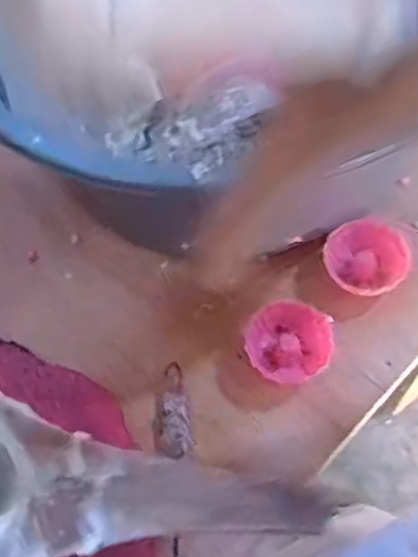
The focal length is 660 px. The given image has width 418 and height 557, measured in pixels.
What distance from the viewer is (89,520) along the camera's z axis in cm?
23.5

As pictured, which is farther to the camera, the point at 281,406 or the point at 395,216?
the point at 395,216

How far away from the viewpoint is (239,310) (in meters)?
0.518

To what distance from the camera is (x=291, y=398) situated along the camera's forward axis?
48.9cm

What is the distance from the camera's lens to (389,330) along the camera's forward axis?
498 millimetres

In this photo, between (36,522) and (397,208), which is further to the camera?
(397,208)

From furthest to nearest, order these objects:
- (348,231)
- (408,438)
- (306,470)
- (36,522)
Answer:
1. (408,438)
2. (348,231)
3. (306,470)
4. (36,522)

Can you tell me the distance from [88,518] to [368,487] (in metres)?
1.154

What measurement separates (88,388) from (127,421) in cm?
3.7

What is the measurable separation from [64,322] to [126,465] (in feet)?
0.941

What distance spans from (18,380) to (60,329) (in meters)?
0.057

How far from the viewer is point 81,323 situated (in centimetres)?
52.8

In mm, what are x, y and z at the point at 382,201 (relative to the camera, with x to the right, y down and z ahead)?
(148, -65, 571)

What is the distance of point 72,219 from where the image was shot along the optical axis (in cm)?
56.4

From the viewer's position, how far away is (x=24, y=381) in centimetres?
48.4

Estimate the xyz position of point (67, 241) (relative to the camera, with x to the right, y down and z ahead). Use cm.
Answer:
(-11.9, -3.1, 55.6)

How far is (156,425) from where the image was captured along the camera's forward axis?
47.6 cm

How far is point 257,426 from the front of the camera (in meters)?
0.483

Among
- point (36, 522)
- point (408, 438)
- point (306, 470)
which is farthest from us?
point (408, 438)

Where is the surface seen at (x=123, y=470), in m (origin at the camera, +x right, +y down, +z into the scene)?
(-0.032, 0.073, 0.254)

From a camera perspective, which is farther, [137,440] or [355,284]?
[355,284]

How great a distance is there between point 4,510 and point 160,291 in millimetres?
322

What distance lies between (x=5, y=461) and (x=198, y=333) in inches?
11.48
